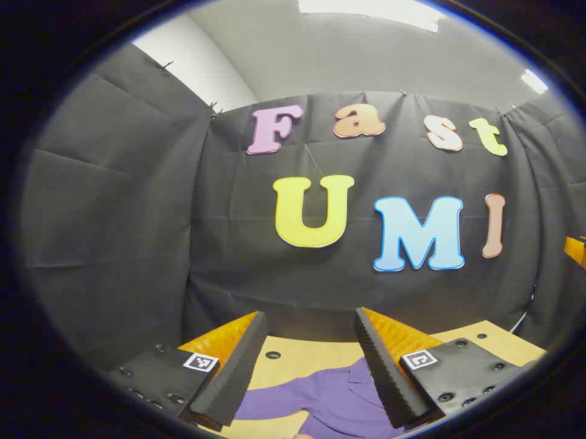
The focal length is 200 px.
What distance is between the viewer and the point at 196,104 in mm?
1155

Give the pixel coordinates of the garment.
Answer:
[341,399]

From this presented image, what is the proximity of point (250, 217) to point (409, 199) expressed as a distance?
773 millimetres

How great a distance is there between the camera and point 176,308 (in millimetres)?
846

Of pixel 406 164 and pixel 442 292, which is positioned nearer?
pixel 442 292

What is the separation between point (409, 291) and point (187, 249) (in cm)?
119.5

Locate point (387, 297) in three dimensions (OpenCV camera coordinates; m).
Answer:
(0.384, 0.368, 0.681)

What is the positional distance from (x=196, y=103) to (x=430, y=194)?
1.746 metres

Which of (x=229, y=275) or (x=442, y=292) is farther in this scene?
(x=229, y=275)

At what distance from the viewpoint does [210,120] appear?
4.462 feet

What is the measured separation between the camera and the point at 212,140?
1.283 metres

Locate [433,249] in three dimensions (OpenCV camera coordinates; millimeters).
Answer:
(592, 144, 663)

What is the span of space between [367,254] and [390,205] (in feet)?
0.872

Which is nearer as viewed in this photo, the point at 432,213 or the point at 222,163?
the point at 432,213

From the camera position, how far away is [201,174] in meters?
1.208

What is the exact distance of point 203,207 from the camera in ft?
3.638

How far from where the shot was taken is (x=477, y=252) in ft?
1.882

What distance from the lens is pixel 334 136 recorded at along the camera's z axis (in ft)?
3.238
